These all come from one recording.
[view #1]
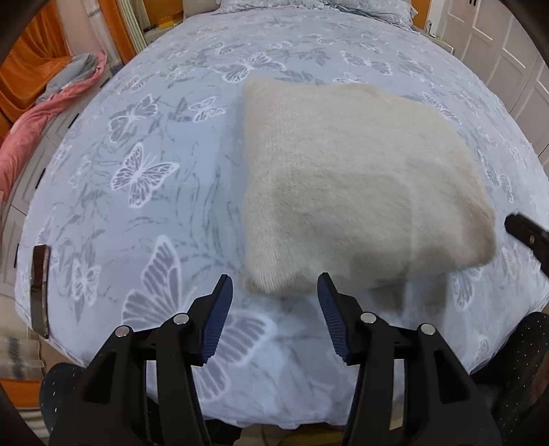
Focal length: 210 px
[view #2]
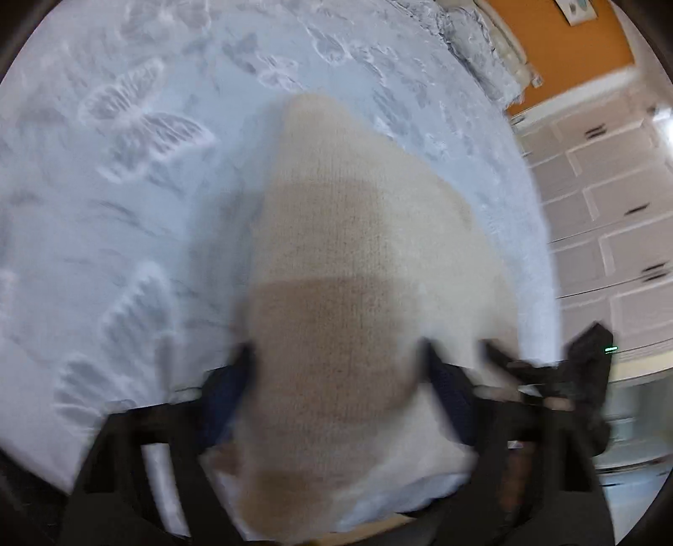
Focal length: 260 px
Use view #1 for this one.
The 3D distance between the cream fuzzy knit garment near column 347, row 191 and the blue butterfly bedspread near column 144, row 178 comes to 25 centimetres.
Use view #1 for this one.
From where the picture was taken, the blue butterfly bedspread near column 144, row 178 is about 24 centimetres away.
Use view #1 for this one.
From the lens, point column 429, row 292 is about 17 centimetres away.
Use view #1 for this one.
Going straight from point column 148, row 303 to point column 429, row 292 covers 29 centimetres.
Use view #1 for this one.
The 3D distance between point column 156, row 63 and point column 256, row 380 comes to 78 centimetres.
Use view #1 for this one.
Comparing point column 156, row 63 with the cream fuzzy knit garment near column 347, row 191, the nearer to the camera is the cream fuzzy knit garment near column 347, row 191.
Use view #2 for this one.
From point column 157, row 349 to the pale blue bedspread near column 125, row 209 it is 8 centimetres.
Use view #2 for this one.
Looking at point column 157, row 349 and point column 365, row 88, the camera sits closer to point column 157, row 349.
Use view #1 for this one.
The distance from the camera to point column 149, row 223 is 21 centimetres.
